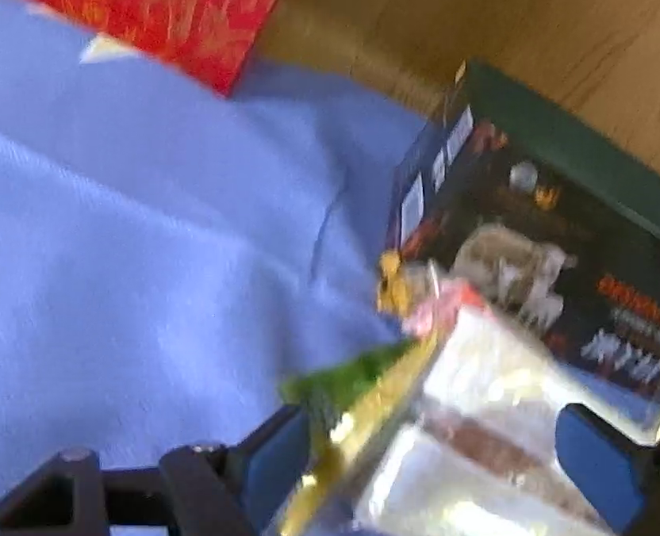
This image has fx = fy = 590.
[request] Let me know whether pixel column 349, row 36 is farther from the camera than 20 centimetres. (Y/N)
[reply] Y
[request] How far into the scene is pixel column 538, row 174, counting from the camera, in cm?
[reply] About 21.8 centimetres
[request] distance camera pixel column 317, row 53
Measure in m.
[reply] About 0.411 metres
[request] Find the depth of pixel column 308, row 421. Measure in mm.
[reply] About 134 millimetres
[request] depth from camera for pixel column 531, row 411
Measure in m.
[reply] About 0.148 metres
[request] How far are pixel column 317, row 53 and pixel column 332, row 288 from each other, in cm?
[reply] About 24.2 centimetres
